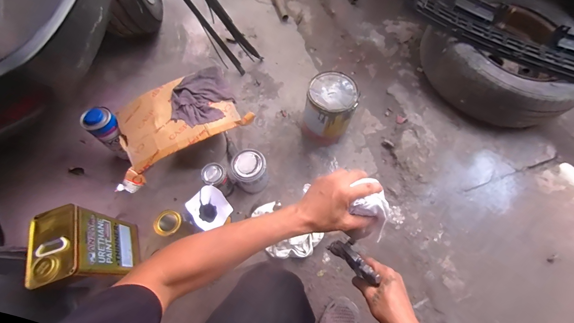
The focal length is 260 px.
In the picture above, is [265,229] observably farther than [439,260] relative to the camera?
No

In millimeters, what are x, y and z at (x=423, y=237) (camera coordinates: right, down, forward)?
(430, 240, 814)

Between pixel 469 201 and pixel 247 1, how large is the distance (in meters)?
1.25

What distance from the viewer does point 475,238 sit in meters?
0.82

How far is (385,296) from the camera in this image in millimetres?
425

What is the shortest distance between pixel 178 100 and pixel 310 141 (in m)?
0.46

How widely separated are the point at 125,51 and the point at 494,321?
1.59m

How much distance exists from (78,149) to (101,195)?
0.22m

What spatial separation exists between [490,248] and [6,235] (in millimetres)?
1500

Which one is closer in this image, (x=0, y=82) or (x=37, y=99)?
(x=0, y=82)

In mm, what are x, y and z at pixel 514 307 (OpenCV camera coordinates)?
(653, 420, 741)

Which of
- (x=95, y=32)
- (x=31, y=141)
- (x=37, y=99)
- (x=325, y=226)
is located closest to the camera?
(x=325, y=226)

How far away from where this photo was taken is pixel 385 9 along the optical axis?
1.22 meters

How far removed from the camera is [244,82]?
1043 mm

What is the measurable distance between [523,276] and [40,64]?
4.348 ft

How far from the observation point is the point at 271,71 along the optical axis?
107.2 centimetres

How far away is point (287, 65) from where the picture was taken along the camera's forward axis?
3.572 feet

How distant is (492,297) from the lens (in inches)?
29.38

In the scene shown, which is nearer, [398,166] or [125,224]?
[125,224]

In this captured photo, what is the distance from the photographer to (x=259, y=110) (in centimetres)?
99.7

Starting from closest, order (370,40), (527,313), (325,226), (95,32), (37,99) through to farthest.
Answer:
(325,226) → (37,99) → (95,32) → (527,313) → (370,40)

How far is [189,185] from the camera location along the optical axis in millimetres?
859

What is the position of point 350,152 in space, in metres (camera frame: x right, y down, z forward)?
(0.228, -0.031, 0.927)
